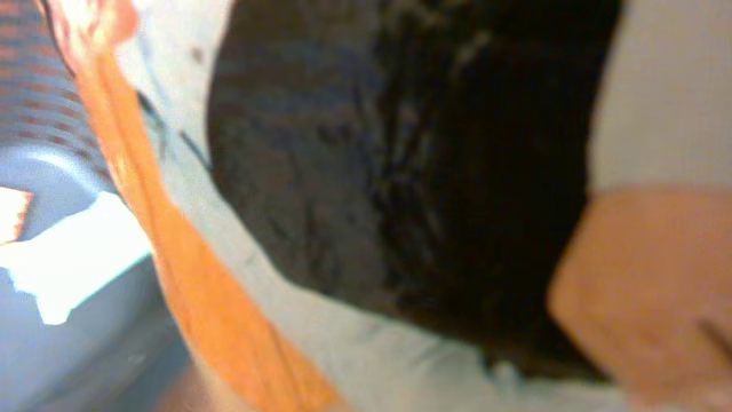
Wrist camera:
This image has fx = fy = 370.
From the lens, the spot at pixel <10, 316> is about 333 millimetres away.
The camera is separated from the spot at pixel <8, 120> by 365 millimetres.
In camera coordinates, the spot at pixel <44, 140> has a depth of 408 millimetres.
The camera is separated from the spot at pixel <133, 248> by 422 millimetres.
